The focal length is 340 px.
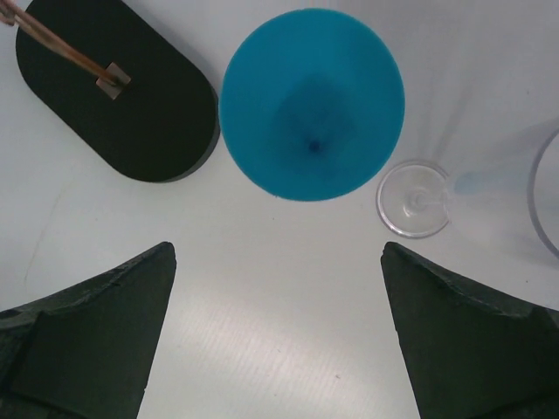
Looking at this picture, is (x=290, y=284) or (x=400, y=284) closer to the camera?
(x=400, y=284)

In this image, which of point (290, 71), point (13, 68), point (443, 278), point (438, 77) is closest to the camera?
point (443, 278)

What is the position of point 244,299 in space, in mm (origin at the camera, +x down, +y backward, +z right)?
(85, -321, -35)

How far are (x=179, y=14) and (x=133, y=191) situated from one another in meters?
0.176

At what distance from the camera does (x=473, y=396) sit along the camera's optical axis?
0.265ft

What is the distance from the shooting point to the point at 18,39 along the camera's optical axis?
0.319 m

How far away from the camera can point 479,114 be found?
0.302 m

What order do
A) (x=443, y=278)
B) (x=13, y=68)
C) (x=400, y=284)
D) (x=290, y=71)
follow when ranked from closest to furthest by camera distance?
1. (x=443, y=278)
2. (x=400, y=284)
3. (x=290, y=71)
4. (x=13, y=68)

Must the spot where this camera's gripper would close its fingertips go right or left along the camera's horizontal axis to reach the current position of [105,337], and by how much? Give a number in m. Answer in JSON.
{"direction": "left", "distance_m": 0.044}

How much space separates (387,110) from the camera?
15.6cm

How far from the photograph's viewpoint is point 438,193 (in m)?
0.304

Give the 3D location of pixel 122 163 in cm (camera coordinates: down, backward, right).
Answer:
(-4.2, -31.2, -14.7)

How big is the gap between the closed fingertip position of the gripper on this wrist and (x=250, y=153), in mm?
50

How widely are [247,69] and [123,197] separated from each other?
22.5cm

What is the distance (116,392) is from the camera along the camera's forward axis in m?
0.095

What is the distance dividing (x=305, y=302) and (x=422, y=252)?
0.380 feet

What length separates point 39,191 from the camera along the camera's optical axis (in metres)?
0.337

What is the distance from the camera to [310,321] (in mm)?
316

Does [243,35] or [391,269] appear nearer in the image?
[391,269]

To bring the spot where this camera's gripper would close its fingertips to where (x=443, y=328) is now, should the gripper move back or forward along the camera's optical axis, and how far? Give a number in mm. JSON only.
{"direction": "back", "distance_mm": 55}

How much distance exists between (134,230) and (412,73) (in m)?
0.299

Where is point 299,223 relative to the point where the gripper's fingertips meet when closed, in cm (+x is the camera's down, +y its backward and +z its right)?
(-0.3, -16.7, 1.7)

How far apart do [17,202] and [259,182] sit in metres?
0.316

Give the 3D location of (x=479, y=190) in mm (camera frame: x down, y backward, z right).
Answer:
(-8, -137, 80)

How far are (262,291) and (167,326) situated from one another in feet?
0.325

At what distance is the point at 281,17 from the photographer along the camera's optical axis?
149 millimetres

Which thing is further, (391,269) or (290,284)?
(290,284)
